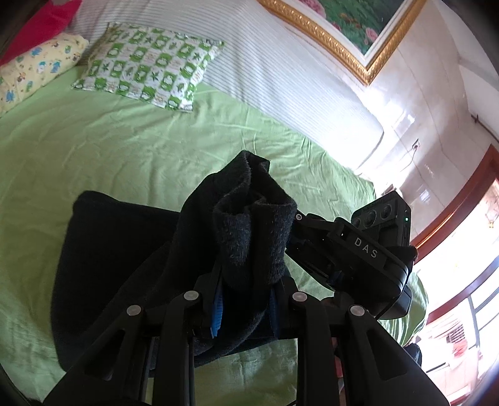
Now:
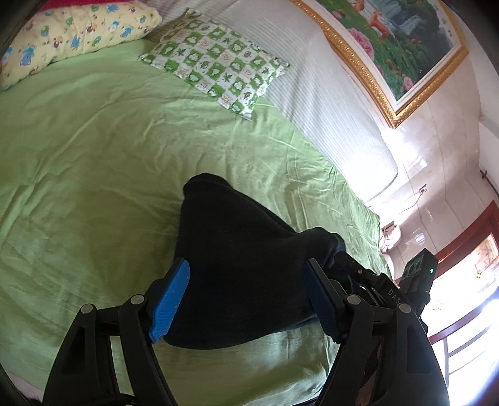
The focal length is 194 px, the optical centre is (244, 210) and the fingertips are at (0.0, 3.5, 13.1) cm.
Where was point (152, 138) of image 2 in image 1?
[71, 164]
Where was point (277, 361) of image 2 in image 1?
[227, 388]
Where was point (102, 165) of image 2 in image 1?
[27, 205]
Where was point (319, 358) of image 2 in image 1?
[289, 380]
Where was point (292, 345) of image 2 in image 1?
[248, 369]
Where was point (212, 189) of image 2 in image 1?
[81, 209]
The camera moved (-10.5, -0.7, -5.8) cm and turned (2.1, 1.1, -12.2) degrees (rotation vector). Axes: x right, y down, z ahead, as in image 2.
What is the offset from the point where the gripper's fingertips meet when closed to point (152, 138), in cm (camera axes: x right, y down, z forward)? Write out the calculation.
In image 1: (71, 164)
Lens distortion: too large to triangulate
Depth by eye ≈ 25.1 cm
Right of the camera ≈ -13.7 cm
Down from the camera ≈ -10.7 cm
Offset = (right, down, depth) - fingertips = (-13.7, -10.7, 25.1) - (0.0, 3.5, 13.1) = (-13.7, -14.2, 12.0) cm
Between the fingers? no
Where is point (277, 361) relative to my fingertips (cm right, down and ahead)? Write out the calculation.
In image 1: (227, 388)
Lens distortion: too large to triangulate
Depth by eye ≈ 18.7 cm
Right of the camera ≈ 4.1 cm
Down from the camera ≈ 19.0 cm
Offset = (right, down, depth) - fingertips = (4.1, 19.0, 18.7) - (0.0, 3.5, 13.1) = (4.1, 15.5, 5.6) cm
Between the fingers? no
